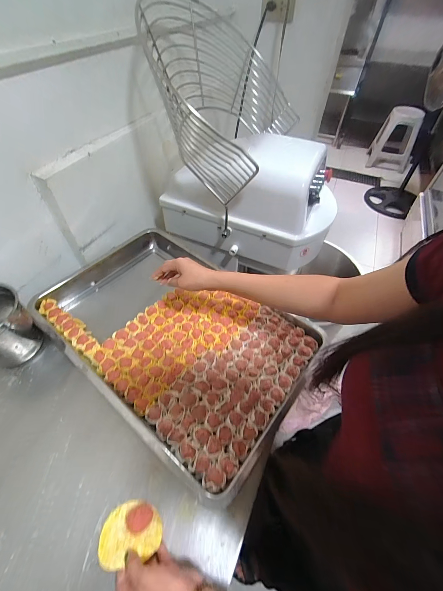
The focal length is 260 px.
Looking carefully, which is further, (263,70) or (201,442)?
(263,70)

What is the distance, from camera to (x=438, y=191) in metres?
2.031

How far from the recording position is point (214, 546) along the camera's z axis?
384 millimetres

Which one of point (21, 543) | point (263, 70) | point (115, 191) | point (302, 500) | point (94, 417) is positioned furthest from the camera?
point (302, 500)

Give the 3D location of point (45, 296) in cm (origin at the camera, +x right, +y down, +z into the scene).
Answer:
(-41.5, 0.2, 61.5)

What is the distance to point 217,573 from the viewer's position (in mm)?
370

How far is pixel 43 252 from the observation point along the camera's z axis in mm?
658

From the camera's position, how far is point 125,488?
42.9cm

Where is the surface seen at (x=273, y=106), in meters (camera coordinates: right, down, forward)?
(0.170, -0.623, 0.857)

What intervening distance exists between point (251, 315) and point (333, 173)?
2215 mm

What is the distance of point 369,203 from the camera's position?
2.111 metres

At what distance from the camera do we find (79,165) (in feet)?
1.965

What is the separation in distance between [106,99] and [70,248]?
372mm

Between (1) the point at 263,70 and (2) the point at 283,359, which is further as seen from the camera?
(1) the point at 263,70

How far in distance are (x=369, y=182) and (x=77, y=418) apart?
2.678 metres

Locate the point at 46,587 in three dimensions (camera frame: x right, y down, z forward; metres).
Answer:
(-0.236, 0.393, 0.350)

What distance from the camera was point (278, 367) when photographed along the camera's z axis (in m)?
0.526

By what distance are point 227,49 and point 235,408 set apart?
96.3 cm

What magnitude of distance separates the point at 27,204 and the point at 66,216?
76mm

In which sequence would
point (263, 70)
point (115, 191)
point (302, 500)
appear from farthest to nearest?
point (302, 500), point (263, 70), point (115, 191)

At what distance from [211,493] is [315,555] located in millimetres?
849

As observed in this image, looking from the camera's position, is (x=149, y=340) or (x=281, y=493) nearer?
(x=149, y=340)

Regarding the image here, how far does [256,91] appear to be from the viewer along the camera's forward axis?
80.6cm
